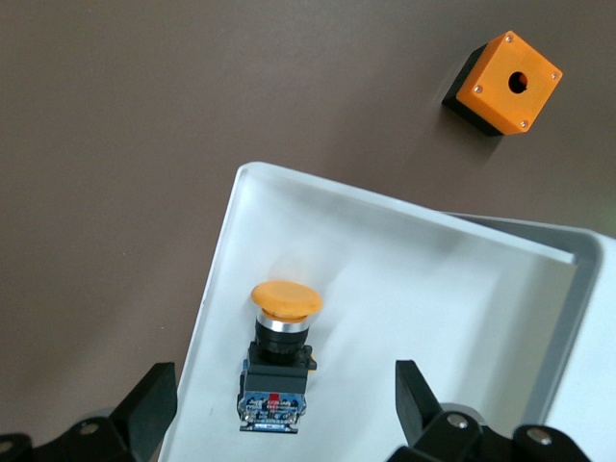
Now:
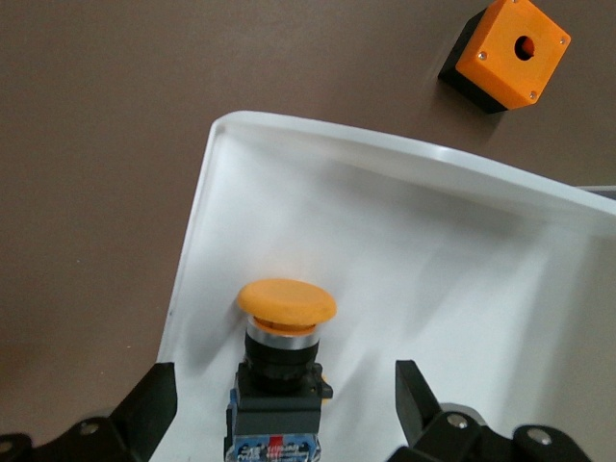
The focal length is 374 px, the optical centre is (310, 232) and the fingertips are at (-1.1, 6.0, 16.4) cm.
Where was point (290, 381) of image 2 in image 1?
[286, 355]
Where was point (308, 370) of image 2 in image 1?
[299, 348]
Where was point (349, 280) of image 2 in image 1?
[336, 284]
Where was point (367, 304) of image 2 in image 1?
[350, 303]
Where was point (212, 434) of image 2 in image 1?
[229, 393]
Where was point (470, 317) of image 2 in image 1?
[434, 317]
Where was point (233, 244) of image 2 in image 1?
[251, 254]
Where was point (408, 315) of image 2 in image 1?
[383, 313]
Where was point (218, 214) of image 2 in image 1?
[241, 232]
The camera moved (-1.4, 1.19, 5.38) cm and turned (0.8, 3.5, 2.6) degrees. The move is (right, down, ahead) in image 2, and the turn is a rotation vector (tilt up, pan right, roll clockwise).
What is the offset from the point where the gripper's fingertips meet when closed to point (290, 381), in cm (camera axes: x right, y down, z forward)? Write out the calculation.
In image 1: (286, 355)
Lens distortion: small
Without the rotation = (286, 355) rotated by (-0.8, -3.5, -2.6) degrees = (269, 363)
Disparity in x = 269 - 290 = -21 px
Pixels from centre = 269 - 310 = -41 px
Depth = (focal length * move right - pixels from centre * move ahead) / disparity = (374 * (-1.4) - (-41) * 5.38) / (-21) = (-523.6 - (-220.58)) / (-21) = -303.02 / (-21) = 14.4 cm
Right of the camera = (x - centre x) * depth / focal length = (290 - 310) * 14.4 / 374 = -0.8 cm
Down from the camera = (y - centre y) * depth / focal length = (381 - 232) * 14.4 / 374 = 5.7 cm
From the fingertips = (right, down, depth) - fingertips = (-0.8, 5.7, 14.4) - (-1.1, 6.0, 16.4) = (0.3, -0.3, -2.0) cm
Between the fingers? yes
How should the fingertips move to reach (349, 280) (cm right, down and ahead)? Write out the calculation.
In image 1: (336, 284)
Lens distortion: small
Without the rotation = (336, 284) rotated by (-0.8, -3.5, -2.6) degrees = (316, 288)
Disparity in x = 316 - 349 = -33 px
Pixels from centre = 316 - 310 = 6 px
Depth = (focal length * move right - pixels from centre * move ahead) / disparity = (374 * (-1.4) - 6 * 5.38) / (-33) = (-523.6 - 32.28) / (-33) = -555.88 / (-33) = 16.8 cm
Right of the camera = (x - centre x) * depth / focal length = (349 - 310) * 16.8 / 374 = 1.8 cm
Down from the camera = (y - centre y) * depth / focal length = (280 - 232) * 16.8 / 374 = 2.2 cm
From the fingertips = (right, down, depth) - fingertips = (1.8, 2.2, 16.8) - (-1.1, 6.0, 16.4) = (2.9, -3.8, 0.4) cm
Between the fingers? no
